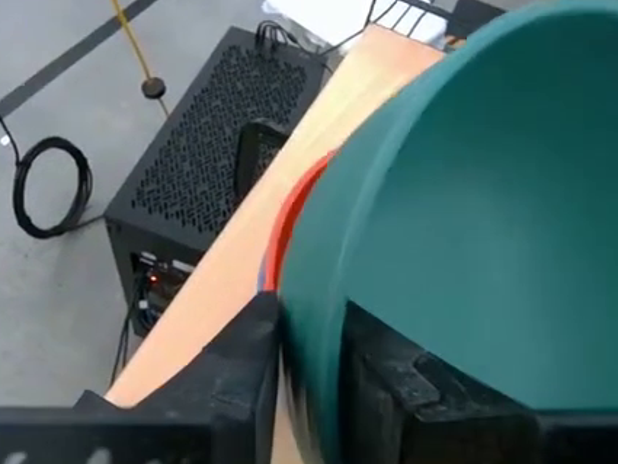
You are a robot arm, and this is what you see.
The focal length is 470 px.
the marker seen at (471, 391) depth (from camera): not in view
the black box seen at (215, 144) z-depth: 35.0 inches
